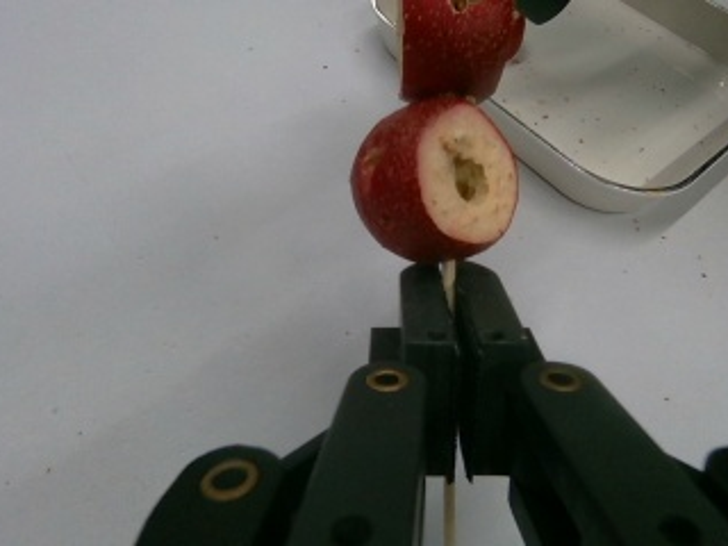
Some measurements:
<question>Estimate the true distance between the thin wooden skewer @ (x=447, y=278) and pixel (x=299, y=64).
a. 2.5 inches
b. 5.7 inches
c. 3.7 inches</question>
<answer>b</answer>
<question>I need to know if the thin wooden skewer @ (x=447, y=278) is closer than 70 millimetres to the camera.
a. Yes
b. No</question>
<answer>b</answer>
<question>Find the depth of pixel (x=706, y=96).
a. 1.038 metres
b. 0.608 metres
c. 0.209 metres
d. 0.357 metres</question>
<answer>c</answer>
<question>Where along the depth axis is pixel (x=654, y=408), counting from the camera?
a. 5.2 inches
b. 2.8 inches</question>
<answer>a</answer>
